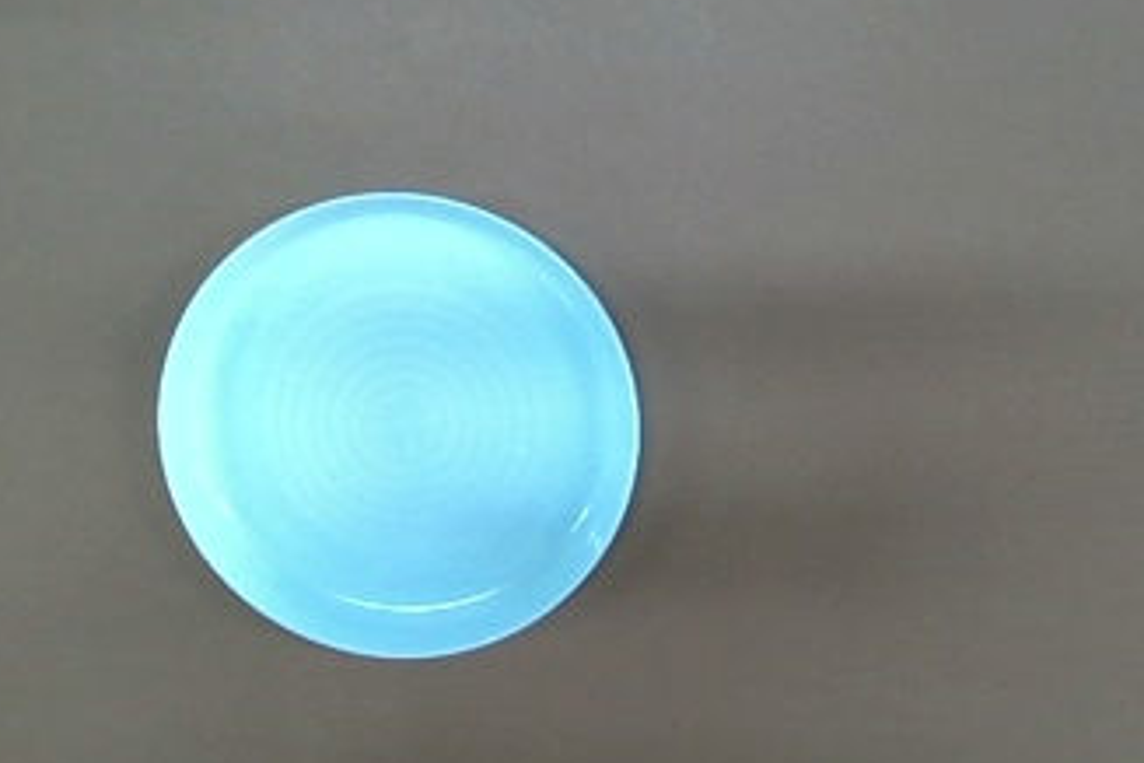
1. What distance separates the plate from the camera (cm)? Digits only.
53.0
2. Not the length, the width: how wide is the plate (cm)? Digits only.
18.6
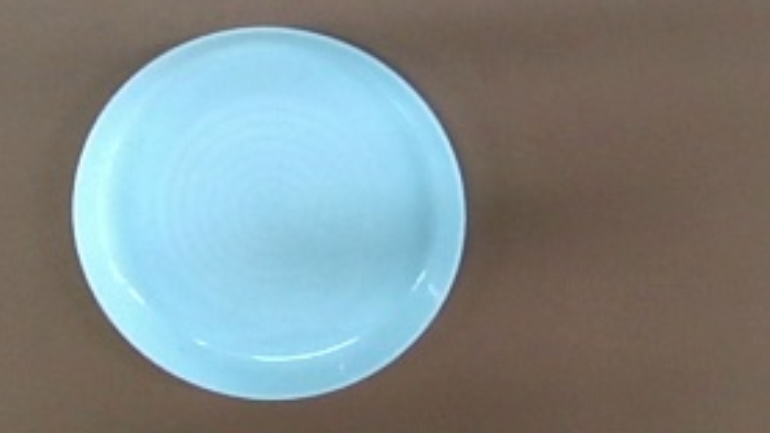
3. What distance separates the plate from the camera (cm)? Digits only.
51.2
